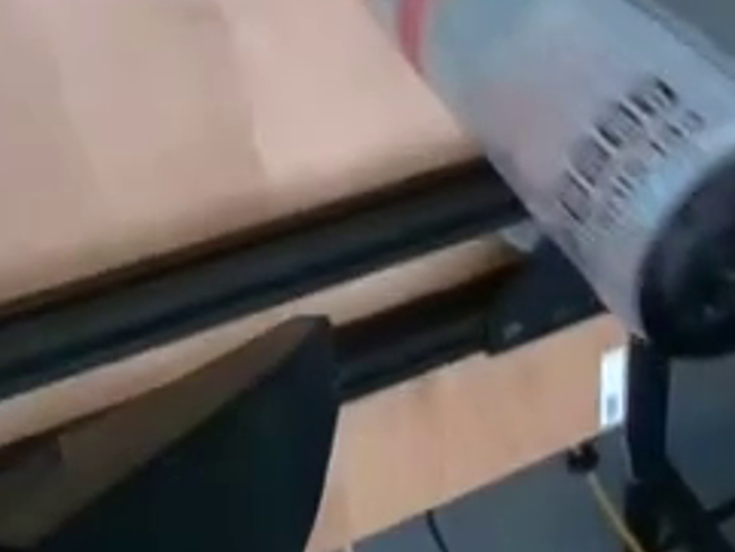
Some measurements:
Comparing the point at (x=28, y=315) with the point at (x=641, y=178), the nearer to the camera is the point at (x=641, y=178).
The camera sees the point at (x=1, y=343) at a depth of 13 inches.
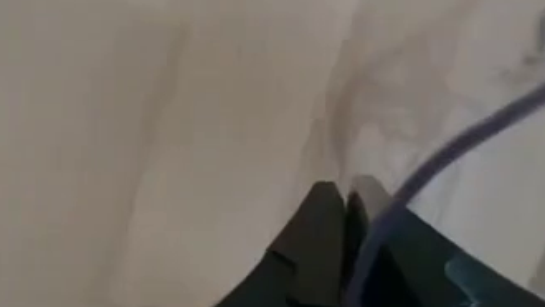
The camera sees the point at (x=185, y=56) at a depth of 7 inches.
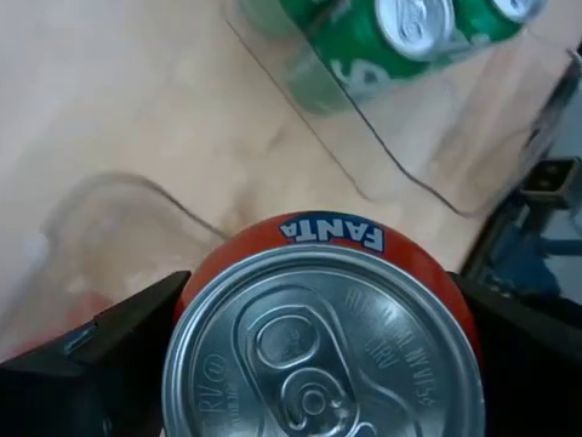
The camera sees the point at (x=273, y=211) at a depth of 14 inches.
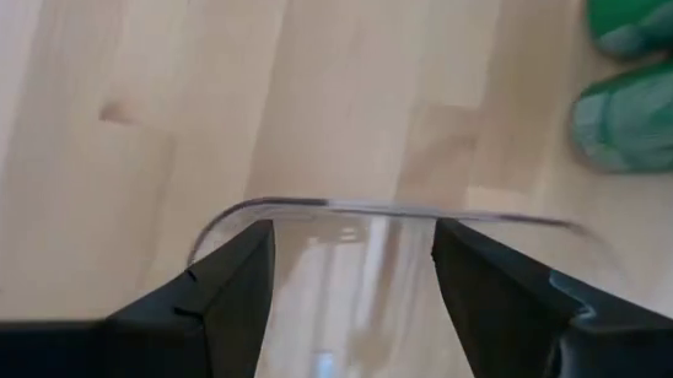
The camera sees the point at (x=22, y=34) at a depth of 9 inches.
